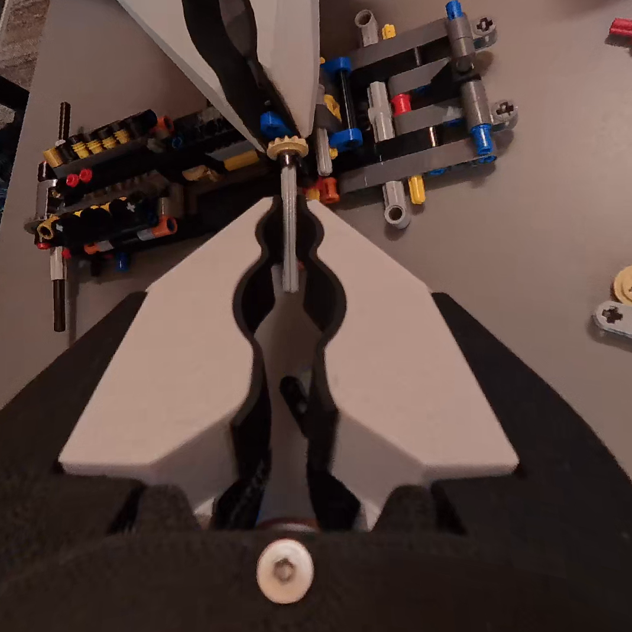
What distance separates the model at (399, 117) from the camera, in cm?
16.5cm
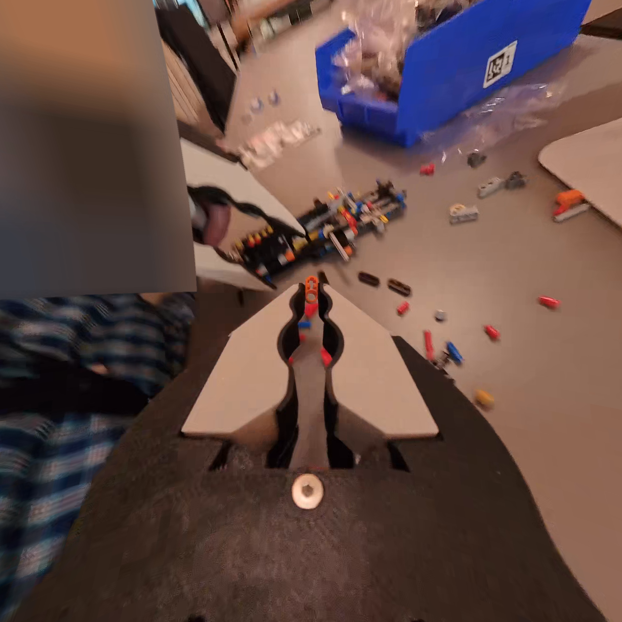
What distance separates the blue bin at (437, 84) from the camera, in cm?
29.7cm
